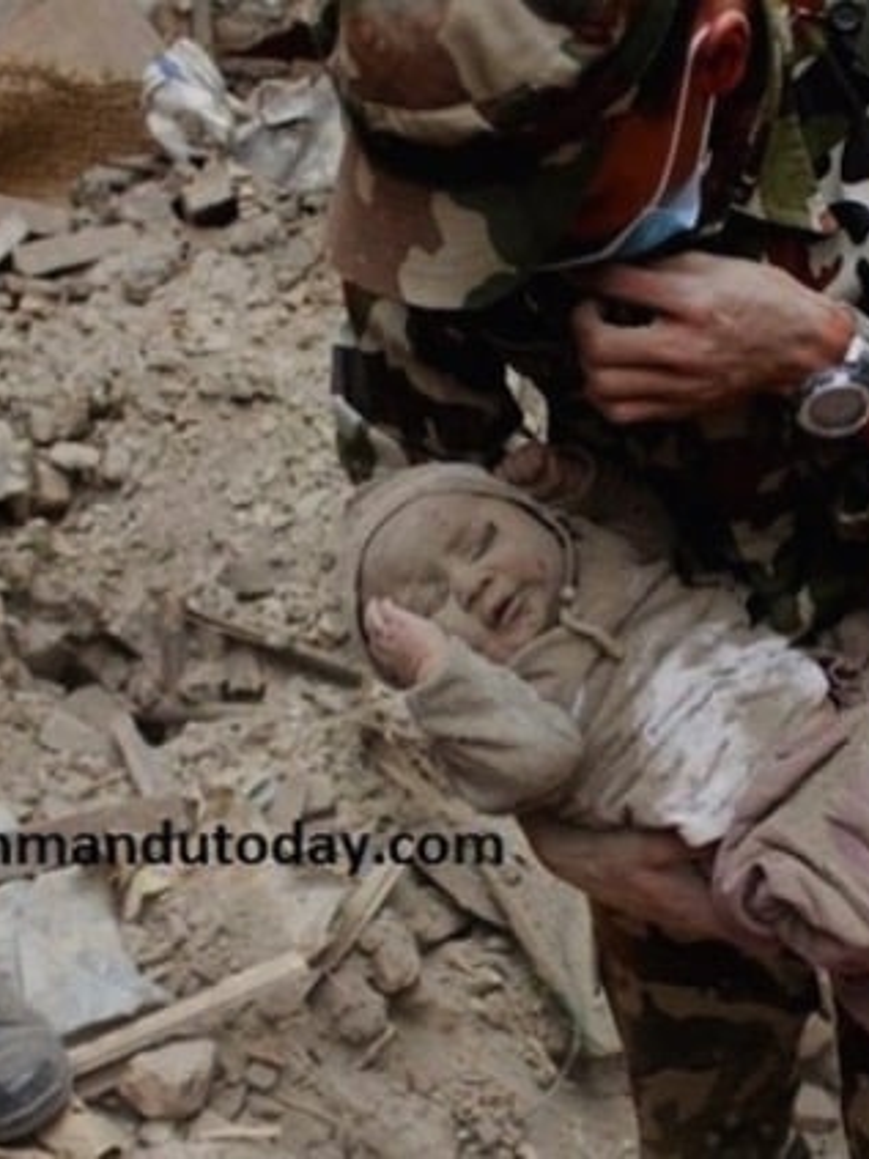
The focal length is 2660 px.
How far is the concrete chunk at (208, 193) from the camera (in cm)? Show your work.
Edges: (209, 160), (209, 226)
Real size ~ 13.6 cm
Size in pixels = 226 - 160 = 66 px
Depth = focal length * real size / size in pixels = 2660 * 13.6 / 66 = 548.1 cm
